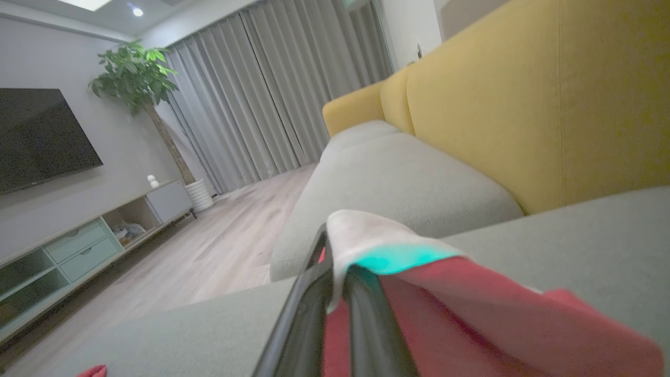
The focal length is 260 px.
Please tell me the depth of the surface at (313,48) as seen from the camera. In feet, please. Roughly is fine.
10 feet

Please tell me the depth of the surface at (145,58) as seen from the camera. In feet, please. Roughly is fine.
9 feet

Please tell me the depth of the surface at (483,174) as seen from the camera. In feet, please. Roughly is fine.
2 feet

